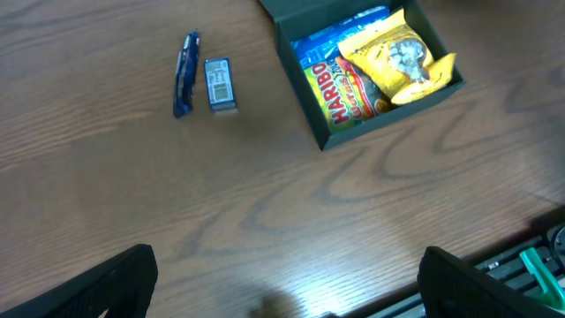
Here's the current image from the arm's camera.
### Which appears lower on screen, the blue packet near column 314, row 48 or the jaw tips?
The jaw tips.

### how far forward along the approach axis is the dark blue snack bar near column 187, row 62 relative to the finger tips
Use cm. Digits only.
38.9

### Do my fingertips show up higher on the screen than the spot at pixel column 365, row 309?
Yes.

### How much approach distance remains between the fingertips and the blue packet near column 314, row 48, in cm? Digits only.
38.7

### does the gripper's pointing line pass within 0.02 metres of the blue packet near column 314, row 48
No.

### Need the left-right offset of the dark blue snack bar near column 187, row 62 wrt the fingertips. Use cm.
14.9 to the left

